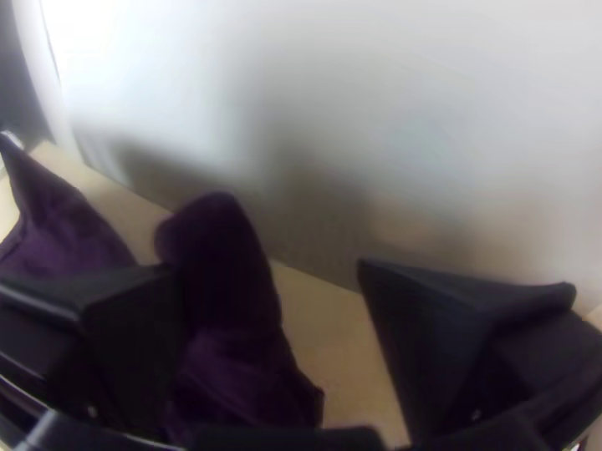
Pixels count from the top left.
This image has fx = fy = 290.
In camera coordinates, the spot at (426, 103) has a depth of 31.9 cm.
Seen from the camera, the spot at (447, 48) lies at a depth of 25.4 cm.
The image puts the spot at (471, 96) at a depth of 28.3 cm.
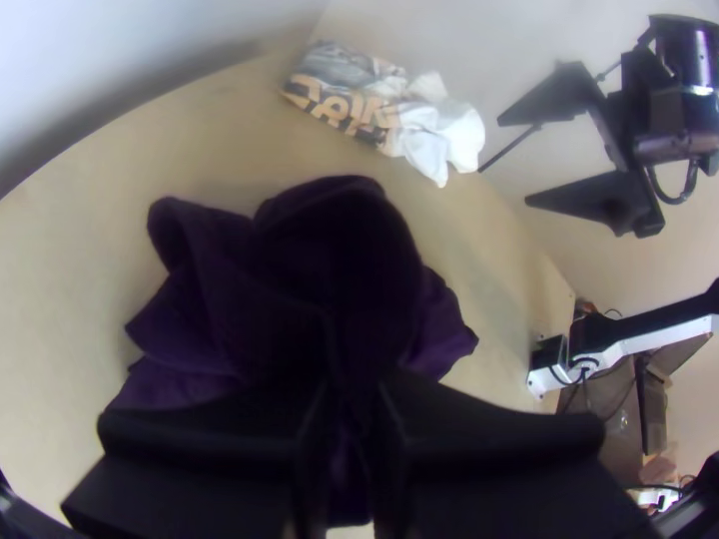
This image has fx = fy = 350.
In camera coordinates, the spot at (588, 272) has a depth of 129.5 cm.
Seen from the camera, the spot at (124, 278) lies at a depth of 25.7 cm.
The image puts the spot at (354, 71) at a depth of 44.9 cm.
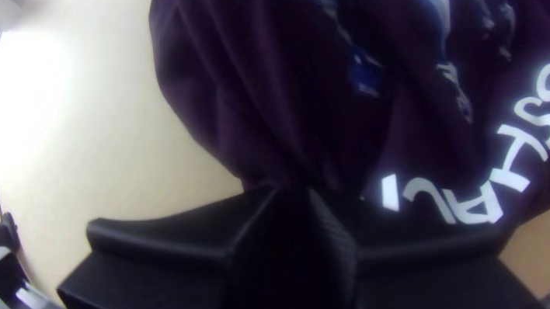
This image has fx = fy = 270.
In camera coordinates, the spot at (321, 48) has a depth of 9.5 cm.
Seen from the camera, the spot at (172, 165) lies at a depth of 14.4 cm.
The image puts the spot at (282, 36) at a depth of 9.1 cm.
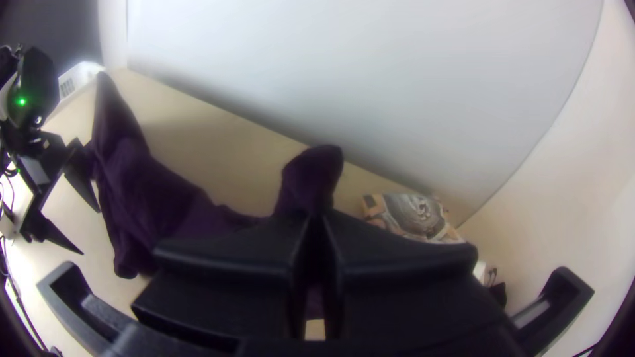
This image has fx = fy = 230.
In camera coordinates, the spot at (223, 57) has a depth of 67.7 cm.
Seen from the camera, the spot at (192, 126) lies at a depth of 48.2 cm.
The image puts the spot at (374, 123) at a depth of 65.6 cm.
